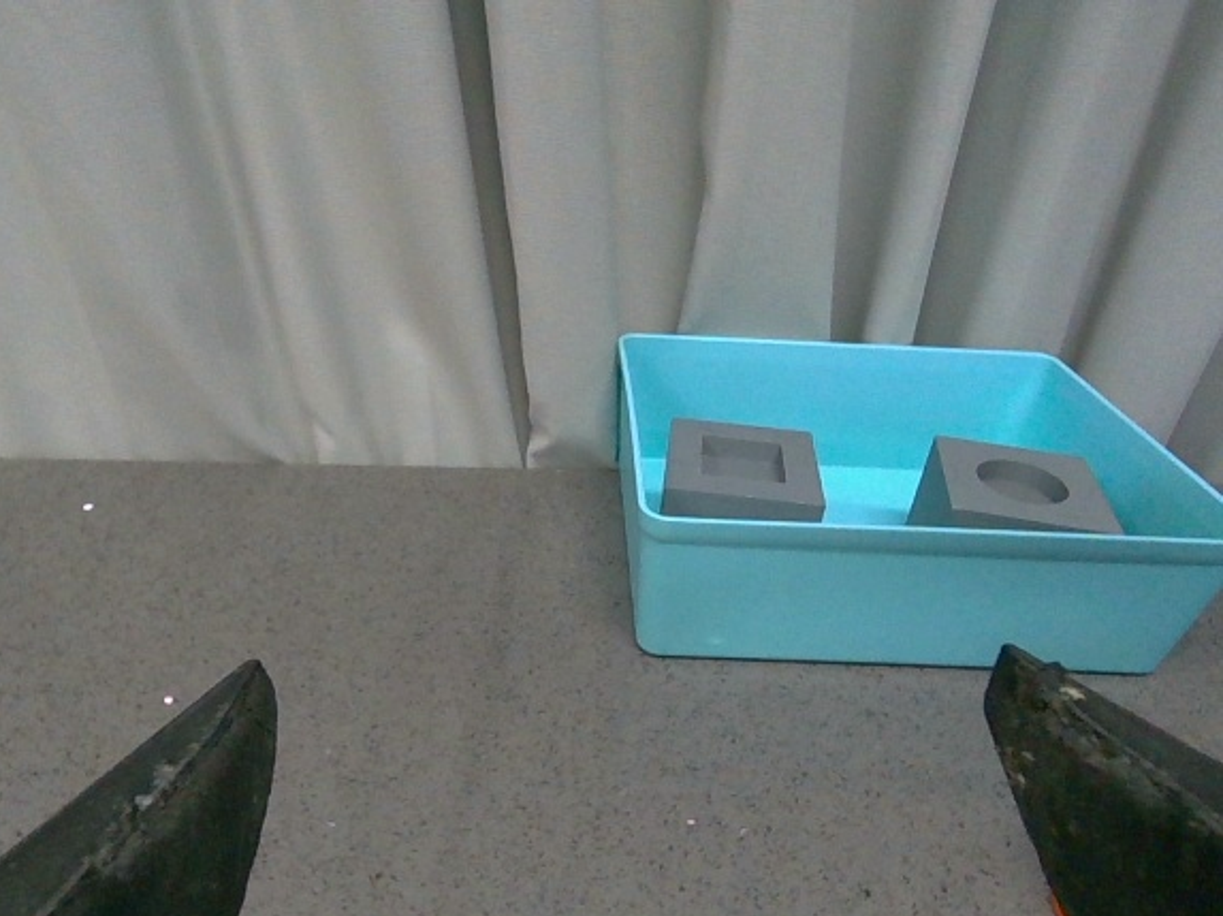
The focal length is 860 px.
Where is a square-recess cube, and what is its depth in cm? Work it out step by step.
Pixel: (733, 470)
Endpoints: (667, 466), (818, 476)
Size in pixels = √((818 − 667)² + (476 − 466)²) = 151 px
True size ≈ 8.9 cm
Depth = focal length × true size / size in pixels = 860 × 8.9 / 151 = 50.7 cm
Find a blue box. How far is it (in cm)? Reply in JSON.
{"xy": [861, 586], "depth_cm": 44.7}
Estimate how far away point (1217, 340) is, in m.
0.613
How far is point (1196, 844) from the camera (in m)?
0.072
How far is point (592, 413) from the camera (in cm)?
62.5
